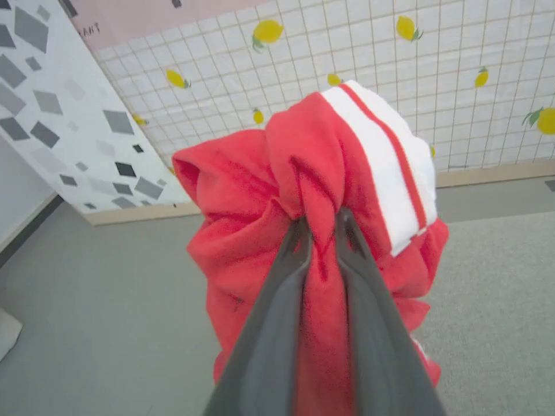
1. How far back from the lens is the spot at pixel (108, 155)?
Approx. 101.3 centimeters.
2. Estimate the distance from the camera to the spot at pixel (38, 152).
Approx. 106.1 centimeters.
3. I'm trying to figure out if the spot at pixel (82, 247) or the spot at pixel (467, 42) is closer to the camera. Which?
The spot at pixel (467, 42).
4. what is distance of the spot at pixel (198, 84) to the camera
Approx. 76.8 centimeters.
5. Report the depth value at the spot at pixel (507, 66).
Approx. 58.6 centimeters.
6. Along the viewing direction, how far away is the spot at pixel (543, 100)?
Approx. 61.8 centimeters.
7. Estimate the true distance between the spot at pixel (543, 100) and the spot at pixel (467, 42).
Approx. 27.2 centimeters.
